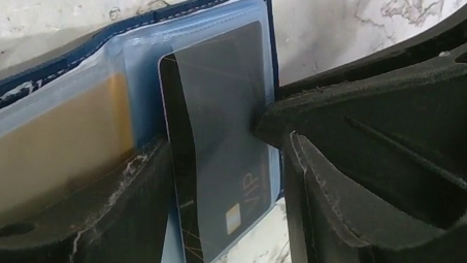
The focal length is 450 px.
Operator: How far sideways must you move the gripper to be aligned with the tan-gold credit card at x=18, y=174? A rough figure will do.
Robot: Left: 5 centimeters
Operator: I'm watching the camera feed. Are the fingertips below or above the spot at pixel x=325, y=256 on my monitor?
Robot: Above
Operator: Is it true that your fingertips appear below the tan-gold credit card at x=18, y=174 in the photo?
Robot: No
